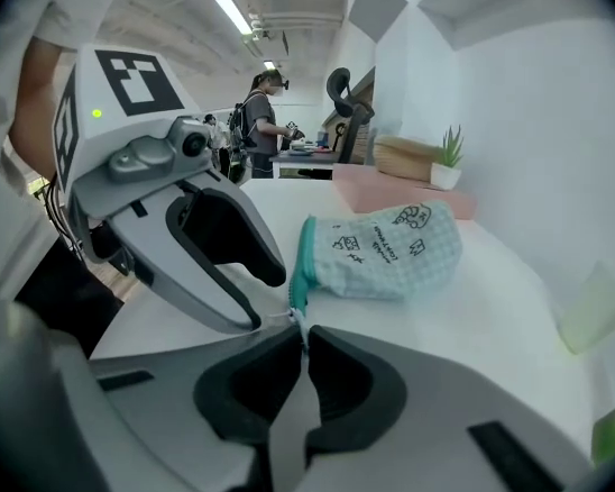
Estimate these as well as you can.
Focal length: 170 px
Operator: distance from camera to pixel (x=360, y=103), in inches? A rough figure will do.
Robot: 24 inches
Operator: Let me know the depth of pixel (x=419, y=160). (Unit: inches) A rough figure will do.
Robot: 12 inches
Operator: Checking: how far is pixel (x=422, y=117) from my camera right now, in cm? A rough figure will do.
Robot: 43 centimetres
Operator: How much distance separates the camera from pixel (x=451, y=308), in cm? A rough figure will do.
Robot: 13 centimetres
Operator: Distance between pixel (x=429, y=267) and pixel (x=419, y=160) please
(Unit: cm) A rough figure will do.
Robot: 30 centimetres
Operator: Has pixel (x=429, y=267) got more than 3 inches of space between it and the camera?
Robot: yes
